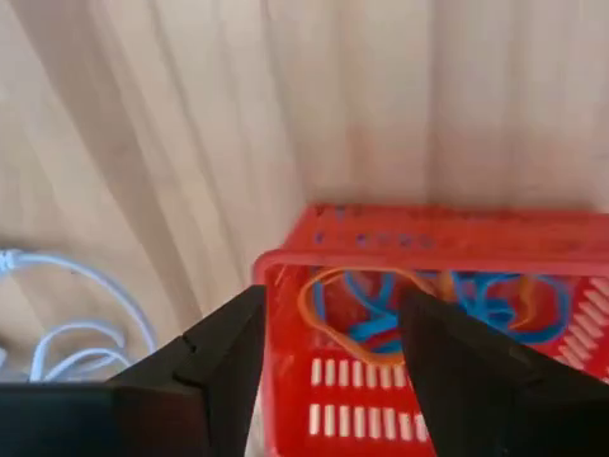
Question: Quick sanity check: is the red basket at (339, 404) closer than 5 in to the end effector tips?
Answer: yes

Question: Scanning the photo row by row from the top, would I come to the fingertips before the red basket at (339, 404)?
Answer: yes

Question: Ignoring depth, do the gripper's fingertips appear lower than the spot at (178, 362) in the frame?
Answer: no

